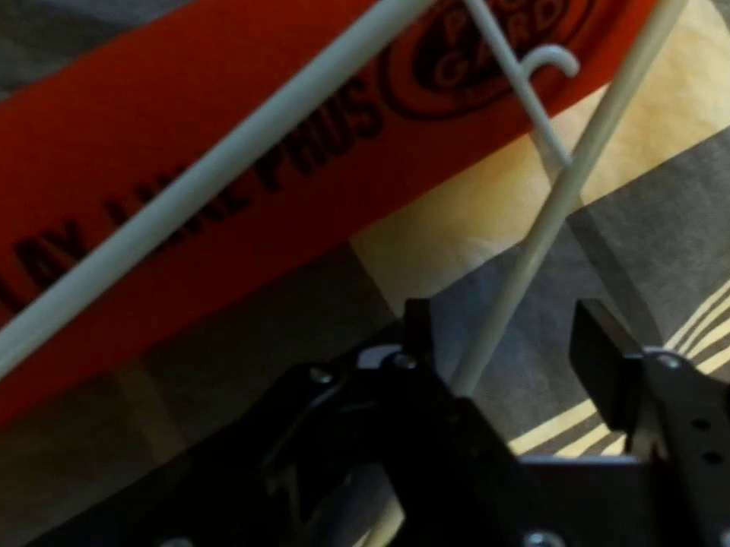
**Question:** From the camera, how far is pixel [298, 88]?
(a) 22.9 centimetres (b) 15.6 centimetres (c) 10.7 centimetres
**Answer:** (c) 10.7 centimetres

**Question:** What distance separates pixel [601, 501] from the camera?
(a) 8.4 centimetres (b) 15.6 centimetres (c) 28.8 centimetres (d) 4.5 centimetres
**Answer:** (a) 8.4 centimetres

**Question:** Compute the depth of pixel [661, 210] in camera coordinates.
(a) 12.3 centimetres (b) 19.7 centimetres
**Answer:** (b) 19.7 centimetres

